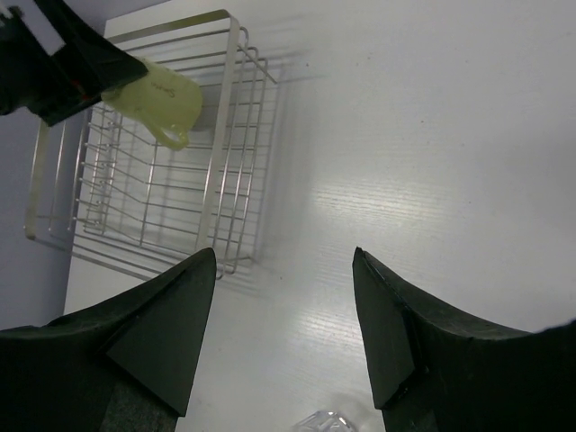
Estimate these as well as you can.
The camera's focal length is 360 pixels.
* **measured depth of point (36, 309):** 0.686 m.
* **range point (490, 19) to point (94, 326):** 0.412 m.
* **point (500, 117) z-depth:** 0.328 m.
